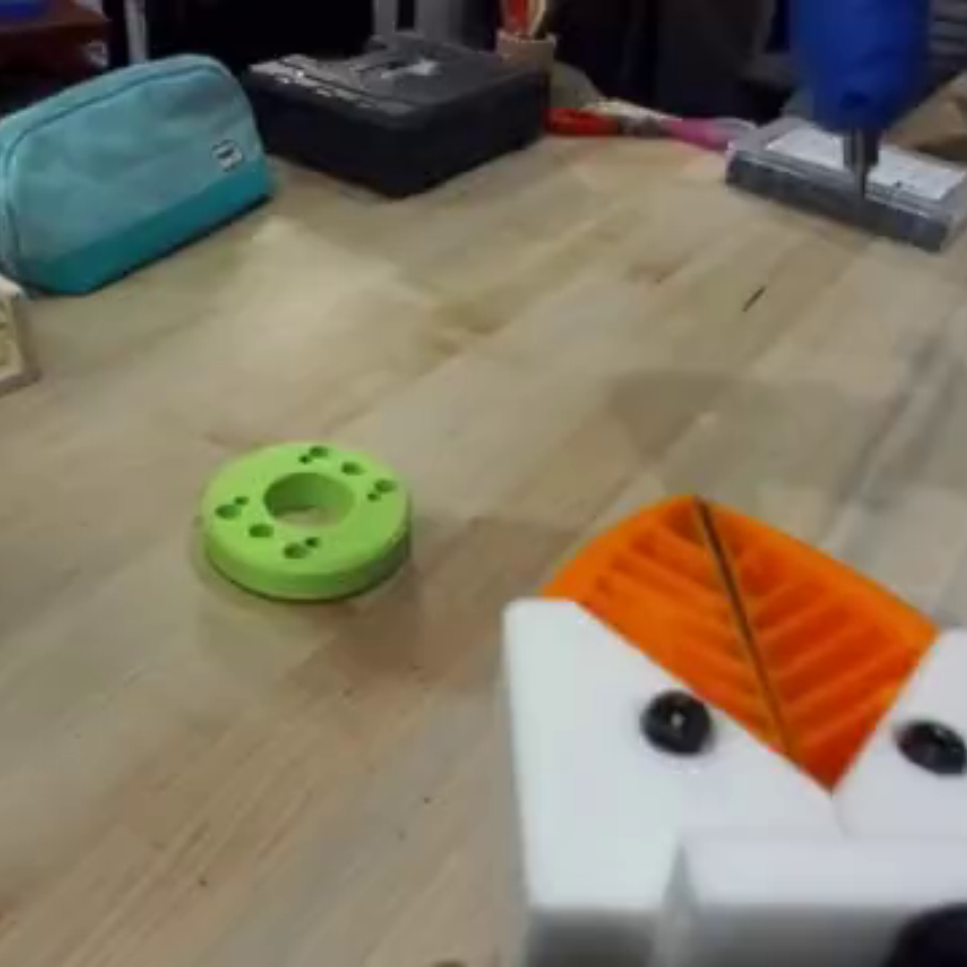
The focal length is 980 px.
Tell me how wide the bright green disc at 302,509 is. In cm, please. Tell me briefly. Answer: Edge to edge, the bright green disc at 302,509 spans 8.4cm.
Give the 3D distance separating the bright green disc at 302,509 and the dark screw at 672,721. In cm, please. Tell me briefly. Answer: Going straight from the bright green disc at 302,509 to the dark screw at 672,721 covers 34.0cm.
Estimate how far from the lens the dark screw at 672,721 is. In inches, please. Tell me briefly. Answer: The camera sees the dark screw at 672,721 at a depth of 4.4in.
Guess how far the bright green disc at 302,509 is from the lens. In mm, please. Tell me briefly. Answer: From where the picture was taken, the bright green disc at 302,509 is about 437mm away.
